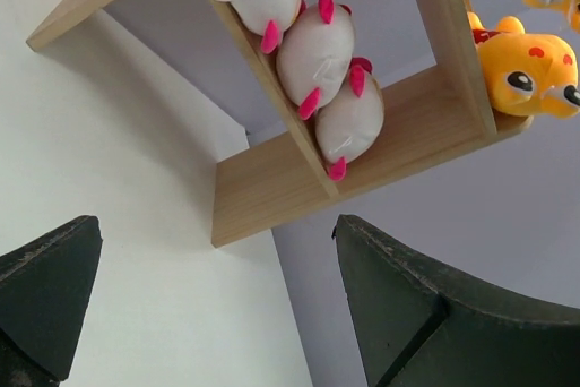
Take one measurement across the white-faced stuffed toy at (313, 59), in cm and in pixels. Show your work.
Real size ≈ 11.9 cm
Opposite edges: (288, 96), (349, 9)
Apparent size = √((349 − 288)² + (96 − 9)²) = 106 px
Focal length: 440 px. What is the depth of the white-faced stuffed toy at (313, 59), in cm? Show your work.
Distance = focal length × real size ÷ apparent size = 440 × 11.9 ÷ 106 = 49.4 cm
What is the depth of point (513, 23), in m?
0.599
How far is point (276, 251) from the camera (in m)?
0.961
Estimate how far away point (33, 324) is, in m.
0.100
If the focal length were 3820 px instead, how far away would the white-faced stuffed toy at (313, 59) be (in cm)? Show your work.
Distance = focal length × real size ÷ apparent size = 3820 × 11.9 ÷ 106 = 428.8 cm
